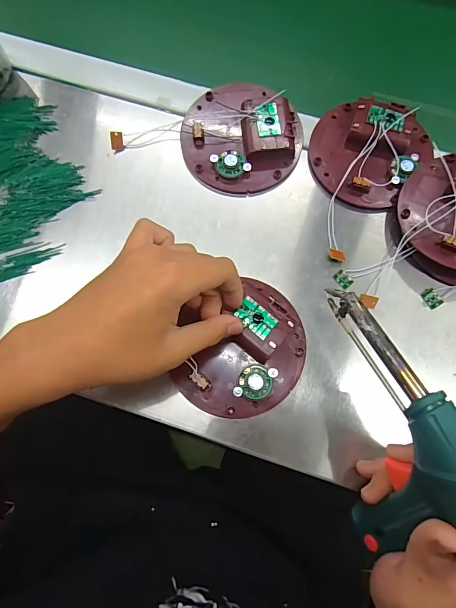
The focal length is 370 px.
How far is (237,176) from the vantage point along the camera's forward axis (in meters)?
0.362

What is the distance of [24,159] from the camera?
37.0cm

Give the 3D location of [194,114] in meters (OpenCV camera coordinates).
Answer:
(-0.034, -0.195, 0.378)

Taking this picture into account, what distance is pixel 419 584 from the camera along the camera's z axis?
0.695 feet

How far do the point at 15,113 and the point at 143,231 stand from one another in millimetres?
236

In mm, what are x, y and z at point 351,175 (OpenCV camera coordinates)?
(119, -124, 351)

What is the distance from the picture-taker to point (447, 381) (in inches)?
12.70

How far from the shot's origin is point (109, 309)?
8.84 inches

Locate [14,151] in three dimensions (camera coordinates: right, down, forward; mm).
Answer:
(-216, -155, 371)

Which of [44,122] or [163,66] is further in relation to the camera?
[163,66]

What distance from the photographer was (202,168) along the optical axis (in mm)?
366

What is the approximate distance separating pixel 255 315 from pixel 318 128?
21.3cm

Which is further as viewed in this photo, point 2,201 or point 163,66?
point 163,66

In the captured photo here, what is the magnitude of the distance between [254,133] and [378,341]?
23.2 cm

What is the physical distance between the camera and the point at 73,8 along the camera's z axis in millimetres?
1014

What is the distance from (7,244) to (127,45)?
3.540 ft

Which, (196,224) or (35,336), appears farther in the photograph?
(196,224)

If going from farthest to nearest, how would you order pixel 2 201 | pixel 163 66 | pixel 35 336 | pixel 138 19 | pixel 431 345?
pixel 163 66, pixel 138 19, pixel 2 201, pixel 431 345, pixel 35 336

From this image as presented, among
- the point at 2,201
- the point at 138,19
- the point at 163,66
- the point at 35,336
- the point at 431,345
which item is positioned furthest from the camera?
the point at 163,66

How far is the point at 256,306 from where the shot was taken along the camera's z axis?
12.40 inches

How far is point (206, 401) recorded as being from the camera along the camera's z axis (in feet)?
1.029

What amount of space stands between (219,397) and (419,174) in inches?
11.14

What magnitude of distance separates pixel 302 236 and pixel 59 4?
3.620 ft
